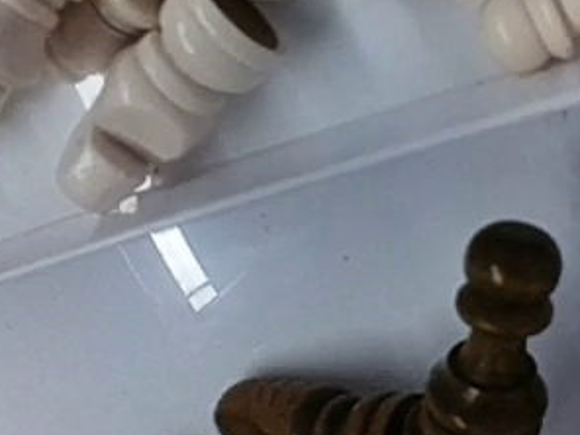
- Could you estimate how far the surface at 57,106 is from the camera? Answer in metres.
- The depth is 0.11 metres.
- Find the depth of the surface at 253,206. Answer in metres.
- Somewhere near 0.10 metres.
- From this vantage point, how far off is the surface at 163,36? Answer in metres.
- 0.08 metres.
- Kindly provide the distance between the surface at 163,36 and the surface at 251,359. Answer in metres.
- Around 0.05 metres.
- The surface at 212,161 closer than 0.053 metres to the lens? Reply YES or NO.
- NO.
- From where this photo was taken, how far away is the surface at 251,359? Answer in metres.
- Looks like 0.11 metres.
